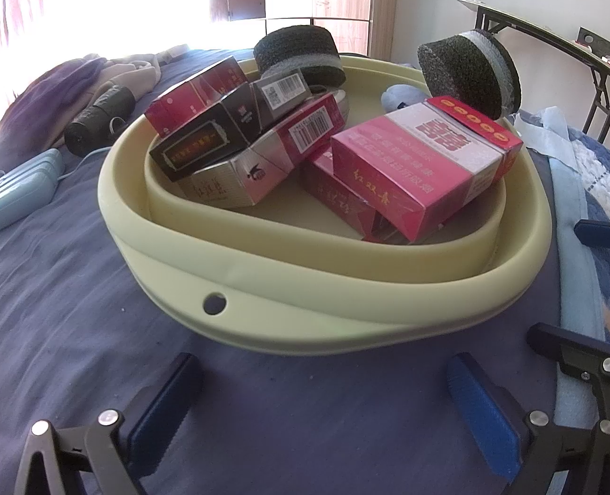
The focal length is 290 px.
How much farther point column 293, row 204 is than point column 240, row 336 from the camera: 0.064 metres.
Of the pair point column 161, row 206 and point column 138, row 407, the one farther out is point column 161, row 206.
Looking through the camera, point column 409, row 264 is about 0.087 metres away.
